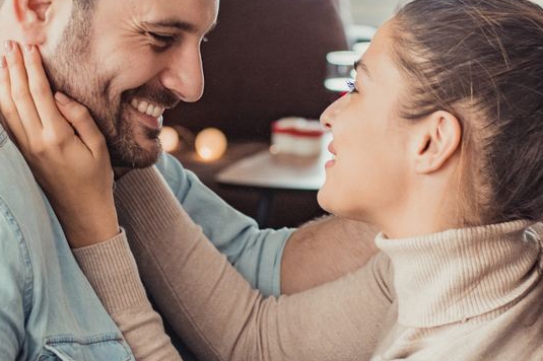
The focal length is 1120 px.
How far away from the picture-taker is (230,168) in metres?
2.47

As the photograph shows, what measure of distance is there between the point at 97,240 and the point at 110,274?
0.03 meters

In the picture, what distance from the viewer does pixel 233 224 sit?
1370 mm

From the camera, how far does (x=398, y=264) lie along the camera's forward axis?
1.00 m

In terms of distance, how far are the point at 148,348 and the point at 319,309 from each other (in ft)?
0.78

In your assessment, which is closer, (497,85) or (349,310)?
(497,85)

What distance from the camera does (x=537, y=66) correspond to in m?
0.98

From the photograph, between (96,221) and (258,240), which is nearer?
(96,221)

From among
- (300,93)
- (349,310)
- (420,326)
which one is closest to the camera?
(420,326)

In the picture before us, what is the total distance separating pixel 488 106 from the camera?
981 millimetres

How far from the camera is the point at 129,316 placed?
1.03 metres

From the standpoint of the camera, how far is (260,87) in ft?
10.9

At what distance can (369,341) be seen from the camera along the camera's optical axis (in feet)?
3.87

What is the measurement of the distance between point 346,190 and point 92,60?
27 centimetres

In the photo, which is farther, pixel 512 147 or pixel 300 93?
pixel 300 93

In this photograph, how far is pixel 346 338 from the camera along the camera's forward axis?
118 centimetres

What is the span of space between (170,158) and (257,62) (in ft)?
6.40

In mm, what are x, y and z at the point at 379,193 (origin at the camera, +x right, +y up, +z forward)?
(99, -12, 1025)

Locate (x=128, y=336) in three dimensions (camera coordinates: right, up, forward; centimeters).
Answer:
(-13, -14, 103)

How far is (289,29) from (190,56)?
2.26 meters

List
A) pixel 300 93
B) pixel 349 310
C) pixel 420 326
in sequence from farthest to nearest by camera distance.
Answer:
pixel 300 93, pixel 349 310, pixel 420 326

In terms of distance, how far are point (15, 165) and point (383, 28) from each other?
366 mm

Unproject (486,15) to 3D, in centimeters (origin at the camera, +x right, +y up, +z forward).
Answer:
(19, 15, 100)
